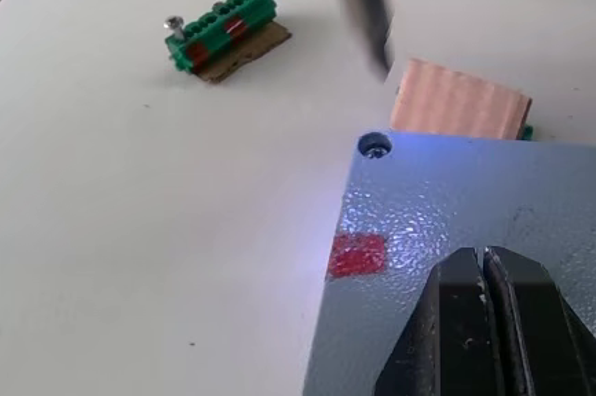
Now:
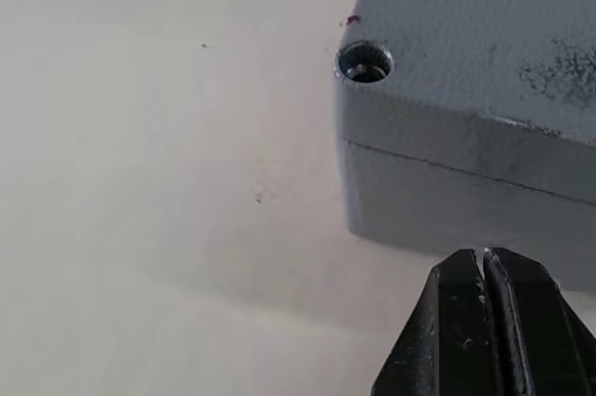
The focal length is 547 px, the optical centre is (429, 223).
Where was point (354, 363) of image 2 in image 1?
out of view
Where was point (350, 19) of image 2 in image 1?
out of view
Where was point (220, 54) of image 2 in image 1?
[206, 340]
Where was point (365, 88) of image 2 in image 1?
out of view
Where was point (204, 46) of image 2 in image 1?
[191, 332]
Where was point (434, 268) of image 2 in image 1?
on the gripper
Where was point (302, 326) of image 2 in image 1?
out of view
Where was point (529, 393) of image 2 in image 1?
on the gripper
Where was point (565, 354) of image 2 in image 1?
on the gripper
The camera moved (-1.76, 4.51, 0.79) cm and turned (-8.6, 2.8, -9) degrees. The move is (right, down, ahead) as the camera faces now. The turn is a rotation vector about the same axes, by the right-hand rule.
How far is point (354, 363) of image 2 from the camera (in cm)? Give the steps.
Same point in image 1: out of view, so can't triangulate
Estimated depth ≈ 12.0 cm
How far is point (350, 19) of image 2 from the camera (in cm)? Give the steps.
Same point in image 1: out of view, so can't triangulate
Estimated depth ≈ 8.3 cm
